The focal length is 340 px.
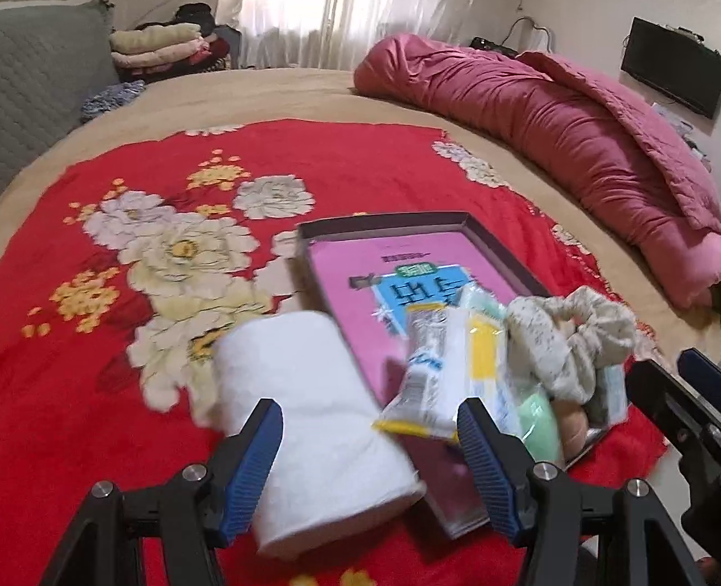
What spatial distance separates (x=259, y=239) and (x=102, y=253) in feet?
0.672

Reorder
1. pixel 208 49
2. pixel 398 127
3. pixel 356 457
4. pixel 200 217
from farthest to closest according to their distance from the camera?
pixel 208 49 → pixel 398 127 → pixel 200 217 → pixel 356 457

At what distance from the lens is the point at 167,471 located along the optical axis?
0.580ft

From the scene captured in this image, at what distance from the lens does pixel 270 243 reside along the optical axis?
363 mm

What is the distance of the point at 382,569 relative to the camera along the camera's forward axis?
0.502ft

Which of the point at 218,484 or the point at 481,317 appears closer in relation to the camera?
the point at 218,484

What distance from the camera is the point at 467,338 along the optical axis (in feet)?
0.670

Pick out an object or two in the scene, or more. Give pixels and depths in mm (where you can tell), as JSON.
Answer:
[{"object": "red floral blanket", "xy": [73, 361]}, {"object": "grey quilted headboard", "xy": [1, 123]}, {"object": "white rolled towel", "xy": [310, 416], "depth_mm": 152}, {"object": "shallow dark box", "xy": [387, 220], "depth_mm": 380}]

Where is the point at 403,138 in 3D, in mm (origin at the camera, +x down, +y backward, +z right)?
(-333, -672, 90)

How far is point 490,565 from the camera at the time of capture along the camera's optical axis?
0.485ft

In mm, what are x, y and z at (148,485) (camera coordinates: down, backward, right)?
(124, -167, -144)

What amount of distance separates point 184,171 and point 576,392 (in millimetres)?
579

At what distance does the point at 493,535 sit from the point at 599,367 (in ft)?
0.453

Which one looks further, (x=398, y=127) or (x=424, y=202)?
(x=398, y=127)

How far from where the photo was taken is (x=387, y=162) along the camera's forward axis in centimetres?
57.0

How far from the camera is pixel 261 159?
51.4 cm

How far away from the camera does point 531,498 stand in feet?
0.211

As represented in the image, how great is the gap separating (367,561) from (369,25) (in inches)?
122.33
